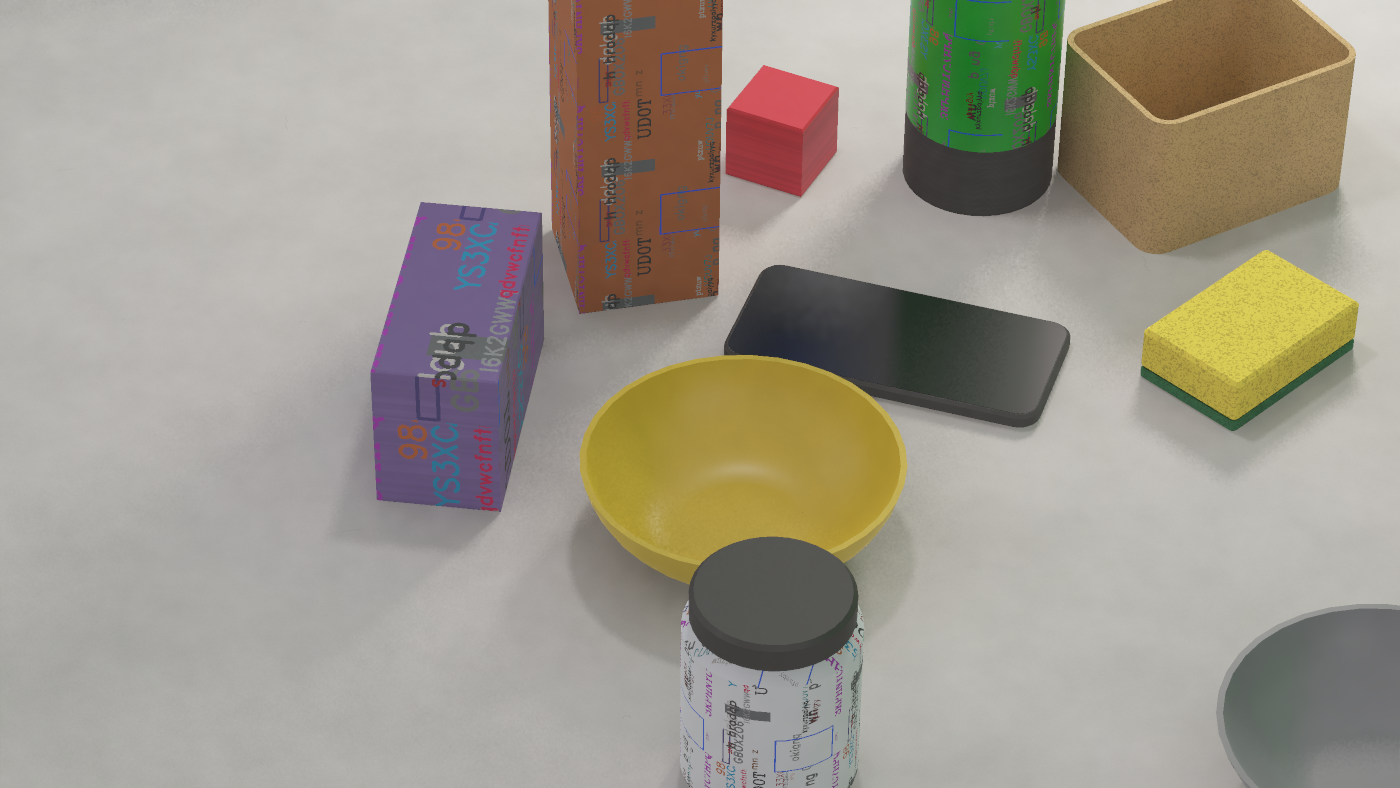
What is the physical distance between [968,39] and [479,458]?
0.33m

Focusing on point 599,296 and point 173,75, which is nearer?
point 599,296

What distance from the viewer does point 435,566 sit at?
79.51 inches

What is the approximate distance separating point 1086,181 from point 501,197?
11.59 inches

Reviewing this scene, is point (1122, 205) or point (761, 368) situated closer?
point (761, 368)

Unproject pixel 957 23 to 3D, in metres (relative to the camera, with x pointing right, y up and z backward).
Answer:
(0.125, 0.180, -2.151)

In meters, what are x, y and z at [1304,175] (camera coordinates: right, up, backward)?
(0.303, 0.110, -2.221)

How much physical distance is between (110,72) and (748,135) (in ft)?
1.13

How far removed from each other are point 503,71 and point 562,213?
16.9cm

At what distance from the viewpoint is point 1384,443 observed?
6.861 ft

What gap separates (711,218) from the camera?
2.14 m

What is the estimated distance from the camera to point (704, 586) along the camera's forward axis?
6.087 ft

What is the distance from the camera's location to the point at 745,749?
73.33 inches

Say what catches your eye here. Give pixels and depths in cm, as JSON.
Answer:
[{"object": "sponge", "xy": [1249, 339], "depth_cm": 210.3}, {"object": "phone", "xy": [904, 344], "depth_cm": 213.1}]

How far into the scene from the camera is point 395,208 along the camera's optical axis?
2223 mm

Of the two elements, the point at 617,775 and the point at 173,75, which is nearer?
the point at 617,775

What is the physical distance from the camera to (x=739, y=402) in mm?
2072

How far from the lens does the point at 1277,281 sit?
7.012 feet
